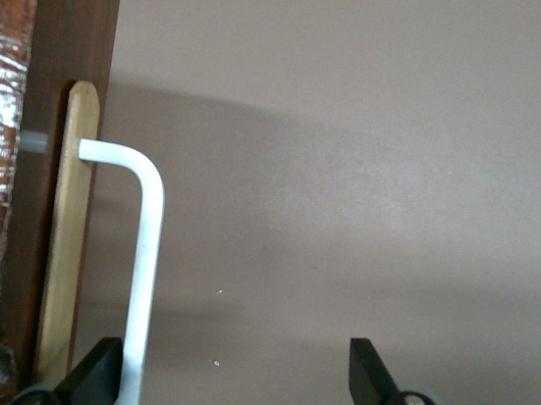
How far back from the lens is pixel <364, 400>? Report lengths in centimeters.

12.8 centimeters or so.

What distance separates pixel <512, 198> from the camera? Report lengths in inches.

Depth: 12.8 inches.

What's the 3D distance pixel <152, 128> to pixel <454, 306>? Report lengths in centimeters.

Just about 28.0 centimeters.

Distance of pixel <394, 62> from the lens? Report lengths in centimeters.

Close to 31.4 centimeters.

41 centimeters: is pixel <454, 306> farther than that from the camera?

no

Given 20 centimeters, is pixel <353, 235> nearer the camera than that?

no

